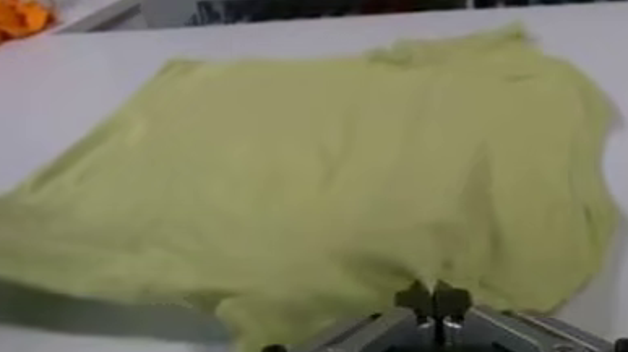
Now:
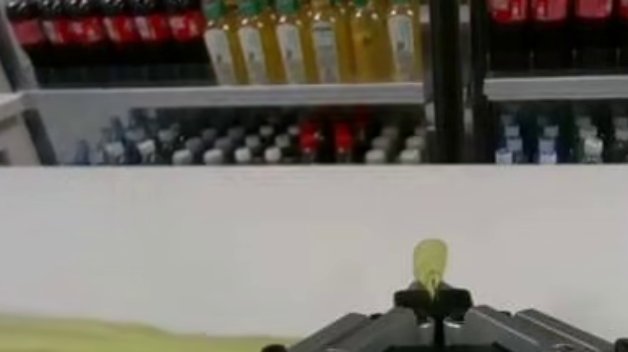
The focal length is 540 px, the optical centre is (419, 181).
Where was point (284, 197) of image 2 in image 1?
[379, 33]
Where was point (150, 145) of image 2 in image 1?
hidden
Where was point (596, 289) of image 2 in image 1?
[582, 64]
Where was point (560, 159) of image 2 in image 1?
hidden
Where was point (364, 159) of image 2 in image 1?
hidden
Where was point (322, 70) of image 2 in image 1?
out of view
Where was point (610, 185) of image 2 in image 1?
[601, 15]
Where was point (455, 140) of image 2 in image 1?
hidden
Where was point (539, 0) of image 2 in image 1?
out of view
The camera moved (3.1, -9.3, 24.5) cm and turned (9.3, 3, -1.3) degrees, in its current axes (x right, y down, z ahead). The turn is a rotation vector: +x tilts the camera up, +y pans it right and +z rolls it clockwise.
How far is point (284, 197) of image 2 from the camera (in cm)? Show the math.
In image 1: (379, 33)
Lens distortion: small
Corrected for the turn = (379, 33) rotated by (-9.3, -3, 1.3) degrees = (354, 122)
Disparity in y = 122 - 197 = -75 px
Pixels from centre = 122 - 181 = -59 px
Depth = (focal length * move down - pixels from centre * move ahead) / disparity = (540 * (-9.3) - (-59) * 24.5) / (-75) = (-5022 - (-1445.5)) / (-75) = -3576.5 / (-75) = 47.7 cm
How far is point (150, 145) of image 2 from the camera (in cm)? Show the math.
In image 1: hidden, so can't triangulate
Estimated depth ~ 115.9 cm
